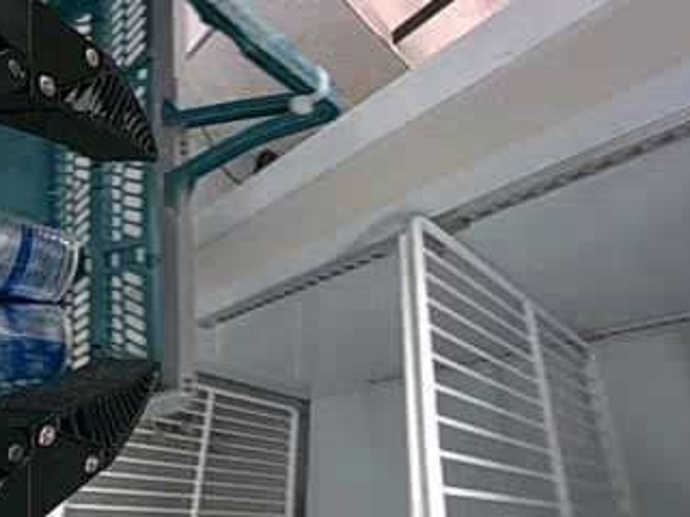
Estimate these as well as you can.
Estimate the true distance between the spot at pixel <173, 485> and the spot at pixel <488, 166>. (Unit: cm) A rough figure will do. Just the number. 53
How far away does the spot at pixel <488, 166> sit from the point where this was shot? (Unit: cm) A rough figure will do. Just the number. 27
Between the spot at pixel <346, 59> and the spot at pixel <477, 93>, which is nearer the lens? spot at pixel <477, 93>
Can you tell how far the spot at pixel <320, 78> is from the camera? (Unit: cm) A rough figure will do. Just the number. 19
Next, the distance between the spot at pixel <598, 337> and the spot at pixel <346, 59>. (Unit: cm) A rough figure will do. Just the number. 82
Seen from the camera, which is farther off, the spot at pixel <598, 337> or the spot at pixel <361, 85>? spot at pixel <361, 85>
